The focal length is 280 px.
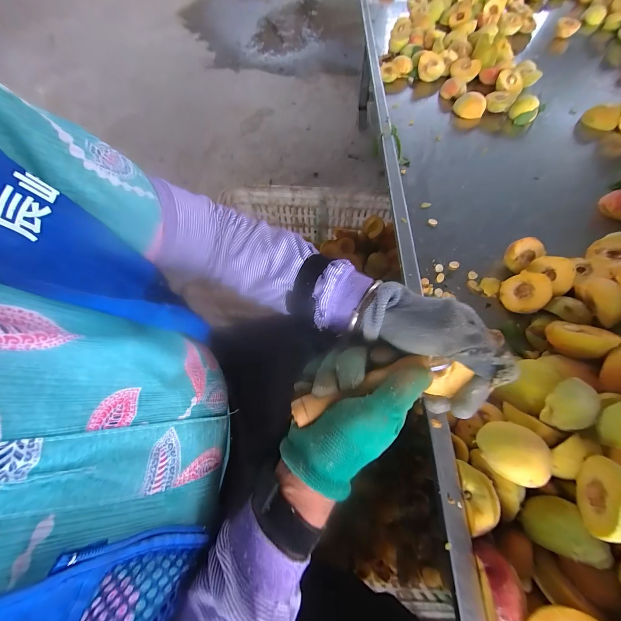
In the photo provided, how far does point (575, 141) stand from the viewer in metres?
0.619

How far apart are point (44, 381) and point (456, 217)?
576 millimetres

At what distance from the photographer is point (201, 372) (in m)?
0.250

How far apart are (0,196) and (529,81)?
1.014m

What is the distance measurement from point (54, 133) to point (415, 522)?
2.169ft

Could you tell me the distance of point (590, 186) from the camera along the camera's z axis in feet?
1.751

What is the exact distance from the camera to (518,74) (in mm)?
672

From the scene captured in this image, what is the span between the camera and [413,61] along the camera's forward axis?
75.7 centimetres

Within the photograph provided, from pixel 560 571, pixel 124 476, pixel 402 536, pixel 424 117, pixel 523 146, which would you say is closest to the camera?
pixel 124 476

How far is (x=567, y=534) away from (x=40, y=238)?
44.3 centimetres

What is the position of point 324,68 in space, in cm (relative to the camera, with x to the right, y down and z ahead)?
(9.3, -156.2, 180.5)

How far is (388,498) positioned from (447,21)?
1.325 metres

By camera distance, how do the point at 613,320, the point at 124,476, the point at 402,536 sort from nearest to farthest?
the point at 124,476 → the point at 613,320 → the point at 402,536

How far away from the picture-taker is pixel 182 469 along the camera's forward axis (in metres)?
0.208

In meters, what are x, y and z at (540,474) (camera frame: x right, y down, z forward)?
(0.207, 0.148, 0.252)

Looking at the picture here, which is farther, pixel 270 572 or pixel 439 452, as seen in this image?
pixel 439 452

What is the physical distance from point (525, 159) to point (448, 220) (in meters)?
0.258

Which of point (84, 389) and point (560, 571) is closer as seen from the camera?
point (84, 389)

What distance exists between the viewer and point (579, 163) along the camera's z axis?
58.3 cm

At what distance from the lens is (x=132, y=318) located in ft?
0.605

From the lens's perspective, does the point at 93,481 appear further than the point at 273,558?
No

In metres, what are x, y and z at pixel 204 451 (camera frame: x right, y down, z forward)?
(-0.087, 0.116, 0.230)

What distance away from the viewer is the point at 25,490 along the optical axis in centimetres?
13.3
